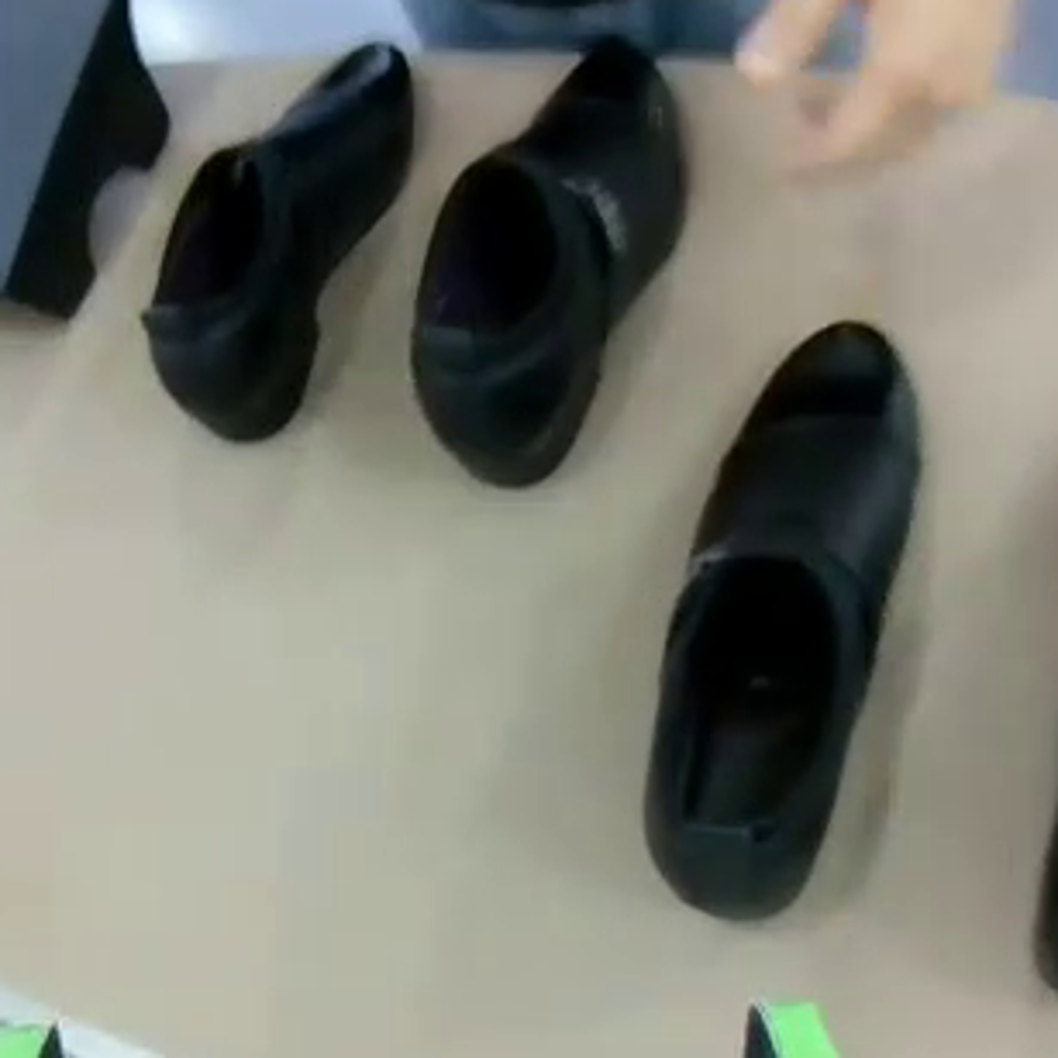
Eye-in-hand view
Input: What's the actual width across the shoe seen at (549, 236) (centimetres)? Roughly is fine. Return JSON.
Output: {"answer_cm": 10}
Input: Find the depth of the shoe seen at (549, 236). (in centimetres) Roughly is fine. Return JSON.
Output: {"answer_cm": 55}
